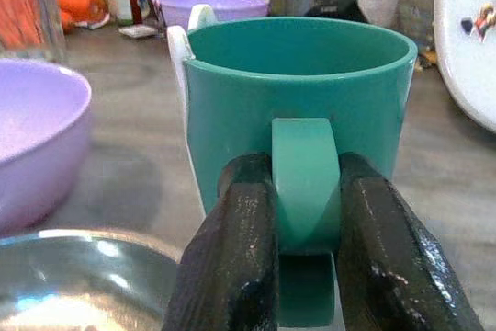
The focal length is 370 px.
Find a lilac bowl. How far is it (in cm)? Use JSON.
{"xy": [46, 97], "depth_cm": 22.1}
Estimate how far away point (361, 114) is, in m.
0.102
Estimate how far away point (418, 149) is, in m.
0.287
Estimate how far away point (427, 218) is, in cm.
21.7
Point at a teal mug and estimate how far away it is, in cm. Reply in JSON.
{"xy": [303, 91], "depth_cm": 9.3}
